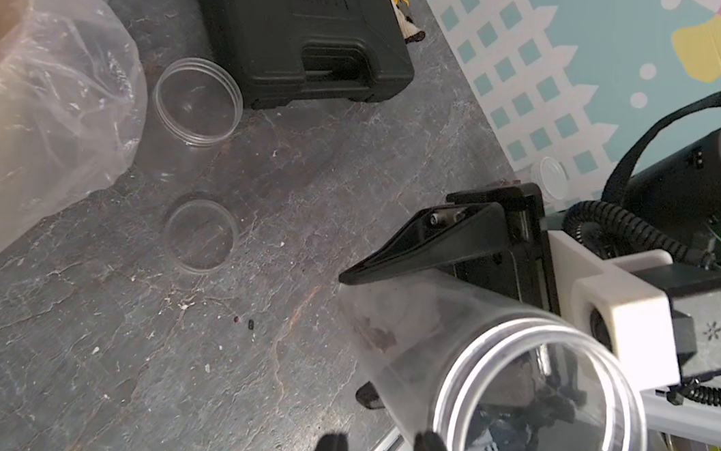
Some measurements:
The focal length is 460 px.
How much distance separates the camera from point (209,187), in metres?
About 0.458 m.
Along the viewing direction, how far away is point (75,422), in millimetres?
About 362 mm.
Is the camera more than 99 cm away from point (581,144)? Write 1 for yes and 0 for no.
0
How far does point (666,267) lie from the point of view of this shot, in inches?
About 6.6 in.
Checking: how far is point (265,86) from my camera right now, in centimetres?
About 45.5 cm.
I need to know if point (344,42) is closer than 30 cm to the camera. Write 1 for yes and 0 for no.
0
